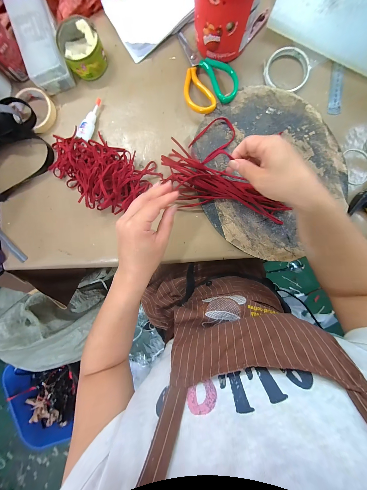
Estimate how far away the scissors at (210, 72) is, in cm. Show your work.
Opposite edges: (181, 31), (190, 107)
True size across the view ~ 15.5 cm
Size in the image = sqrt((190 - 181)**2 + (107 - 31)**2) = 77 px
Focal length ~ 160 px
Depth = focal length * true size / size in the image = 160 * 15.5 / 77 = 32.2 cm
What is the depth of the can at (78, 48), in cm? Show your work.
Opposite edges: (66, 18), (97, 79)
True size across the view ~ 14.1 cm
Size in the image = sqrt((97 - 66)**2 + (79 - 18)**2) = 68 px
Depth = focal length * true size / size in the image = 160 * 14.1 / 68 = 33.2 cm
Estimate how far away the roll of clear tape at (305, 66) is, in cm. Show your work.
Opposite edges: (263, 69), (310, 69)
True size across the view ~ 9.5 cm
Size in the image = 310 - 263 = 47 px
Depth = focal length * true size / size in the image = 160 * 9.5 / 47 = 32.3 cm
